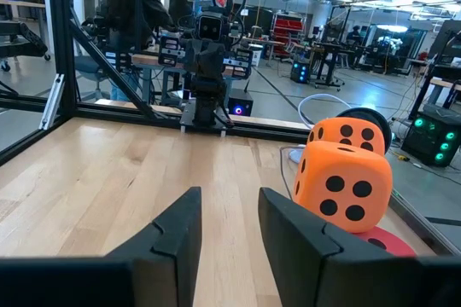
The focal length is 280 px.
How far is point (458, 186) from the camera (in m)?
2.497
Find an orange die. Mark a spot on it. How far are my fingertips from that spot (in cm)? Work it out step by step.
Where the fingertips would meet: pixel (234, 199), depth ≈ 10.9 cm
Orange die: pixel (344, 130), depth ≈ 34.7 cm
Forward = object depth − fingertip depth = 34.7 − 10.9 = 23.8 cm
Right of the fingertips ≈ 16.2 cm
Down from the fingertips ≈ -4.6 cm
Straight-line distance = √(forward² + right² + down²) = √(23.8² + 16.2² + (-4.6)²) = 29.2 cm
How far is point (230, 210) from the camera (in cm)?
44.4
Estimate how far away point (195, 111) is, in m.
0.737
